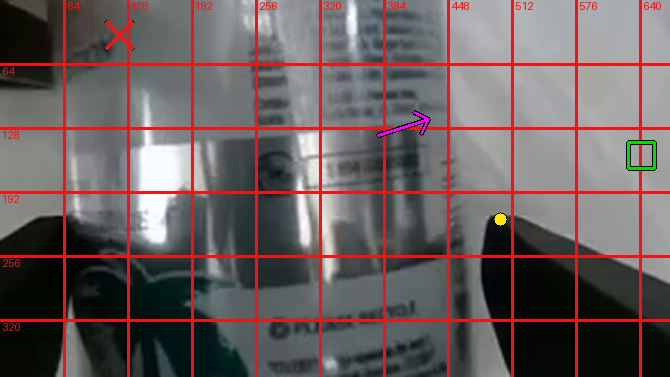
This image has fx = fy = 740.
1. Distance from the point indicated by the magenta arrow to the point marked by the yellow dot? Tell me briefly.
~0.024 m
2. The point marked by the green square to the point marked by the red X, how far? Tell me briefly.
Just about 0.106 m.
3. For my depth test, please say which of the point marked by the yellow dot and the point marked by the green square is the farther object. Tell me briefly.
Probably the point marked by the green square.
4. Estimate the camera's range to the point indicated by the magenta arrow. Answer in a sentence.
That's 0.091 m.
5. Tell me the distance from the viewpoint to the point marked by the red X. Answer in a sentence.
That's 0.081 m.
